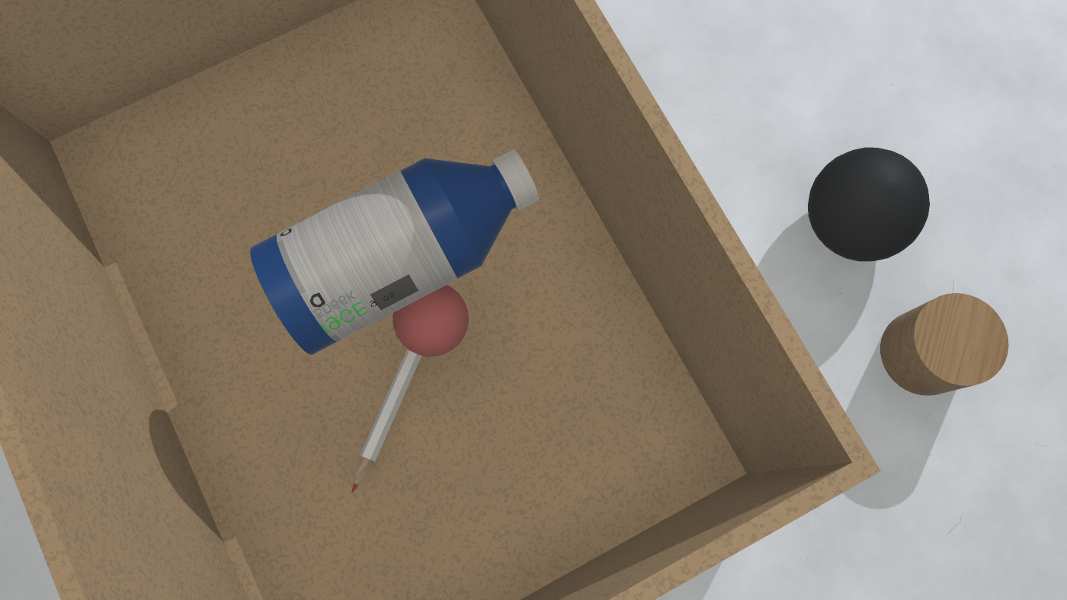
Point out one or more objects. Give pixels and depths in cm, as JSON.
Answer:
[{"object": "pencil", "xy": [386, 414], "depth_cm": 49.7}, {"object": "bottle", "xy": [387, 245], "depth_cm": 42.4}]

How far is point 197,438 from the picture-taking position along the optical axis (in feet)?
1.65

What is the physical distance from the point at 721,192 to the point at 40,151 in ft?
1.37

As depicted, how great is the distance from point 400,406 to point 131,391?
5.77 inches

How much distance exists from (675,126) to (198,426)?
0.35 meters

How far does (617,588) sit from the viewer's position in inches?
13.31

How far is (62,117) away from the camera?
1.735ft

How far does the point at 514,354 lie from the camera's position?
514 millimetres

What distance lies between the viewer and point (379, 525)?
1.613ft

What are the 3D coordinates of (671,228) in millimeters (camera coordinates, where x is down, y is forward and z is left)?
(-34, 409, -66)

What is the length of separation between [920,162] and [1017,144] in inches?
2.56

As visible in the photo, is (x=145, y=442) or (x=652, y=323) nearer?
(x=145, y=442)

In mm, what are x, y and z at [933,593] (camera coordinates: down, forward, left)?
(167, 488, -227)

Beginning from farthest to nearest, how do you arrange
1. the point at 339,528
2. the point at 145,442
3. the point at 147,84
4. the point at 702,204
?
the point at 147,84 → the point at 339,528 → the point at 145,442 → the point at 702,204

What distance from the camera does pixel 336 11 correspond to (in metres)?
0.56

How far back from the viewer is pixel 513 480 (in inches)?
19.59

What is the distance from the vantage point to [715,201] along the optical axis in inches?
14.19

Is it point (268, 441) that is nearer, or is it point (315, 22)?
point (268, 441)
